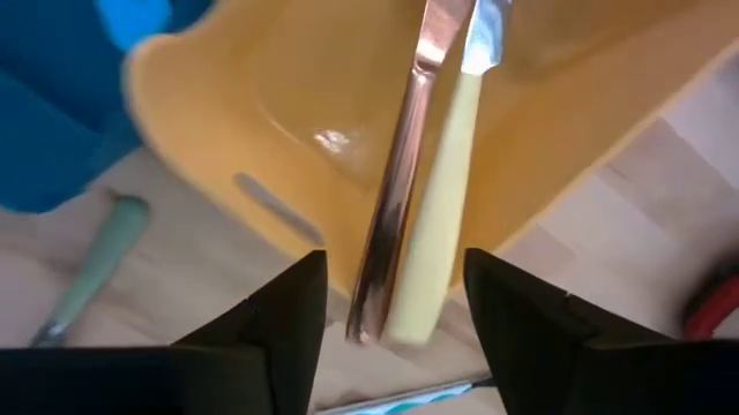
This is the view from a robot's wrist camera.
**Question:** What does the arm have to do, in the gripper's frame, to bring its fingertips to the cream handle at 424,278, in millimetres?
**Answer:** 11 mm to the right; 21 mm down; 29 mm forward.

